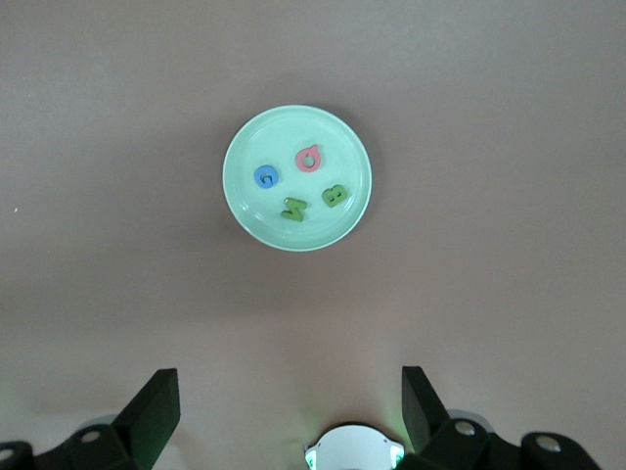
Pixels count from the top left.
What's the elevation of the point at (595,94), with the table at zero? 0.0 inches.
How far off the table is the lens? 20.3 inches.
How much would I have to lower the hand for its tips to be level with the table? 15.2 inches.
